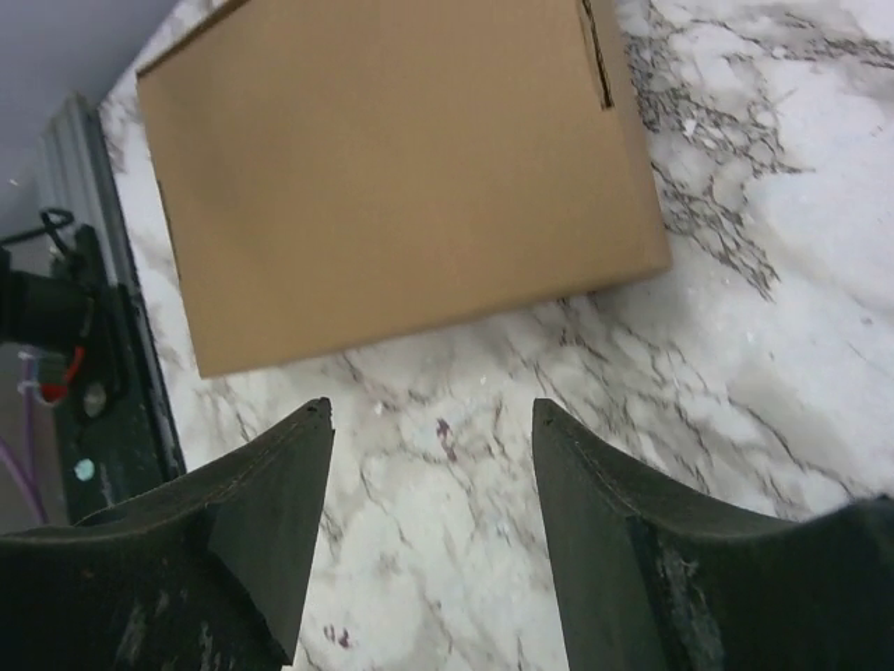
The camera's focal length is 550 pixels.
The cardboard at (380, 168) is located 14 centimeters from the end effector's fingertips.
